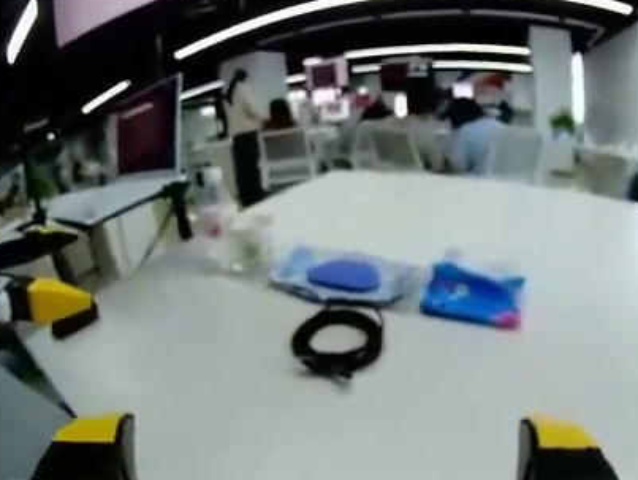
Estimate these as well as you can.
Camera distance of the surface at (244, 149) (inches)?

about 137.7 inches

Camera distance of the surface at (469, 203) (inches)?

about 31.3 inches

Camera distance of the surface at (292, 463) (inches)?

about 8.9 inches

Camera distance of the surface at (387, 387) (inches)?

about 11.6 inches

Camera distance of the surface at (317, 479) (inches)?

about 8.3 inches

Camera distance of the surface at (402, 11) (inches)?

about 168.6 inches

